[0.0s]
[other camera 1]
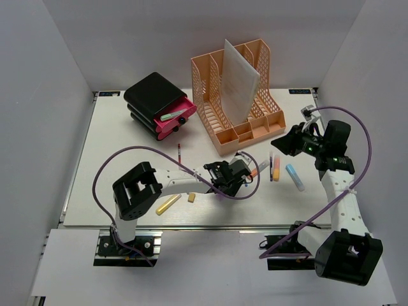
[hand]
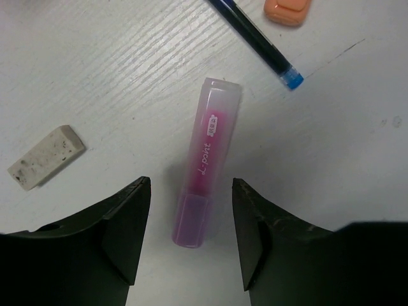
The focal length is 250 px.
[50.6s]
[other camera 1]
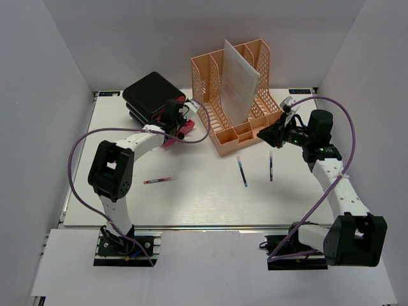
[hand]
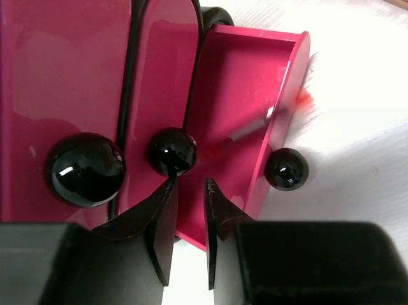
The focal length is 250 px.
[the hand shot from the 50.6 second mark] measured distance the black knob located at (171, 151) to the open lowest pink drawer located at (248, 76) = 10cm
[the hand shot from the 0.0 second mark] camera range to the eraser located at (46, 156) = 17cm
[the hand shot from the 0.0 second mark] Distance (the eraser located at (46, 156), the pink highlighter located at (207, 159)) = 11cm
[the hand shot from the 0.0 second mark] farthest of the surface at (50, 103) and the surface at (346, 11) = the surface at (50, 103)
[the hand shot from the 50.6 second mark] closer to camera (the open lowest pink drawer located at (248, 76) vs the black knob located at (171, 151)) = the black knob
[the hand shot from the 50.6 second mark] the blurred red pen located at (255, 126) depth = 20cm
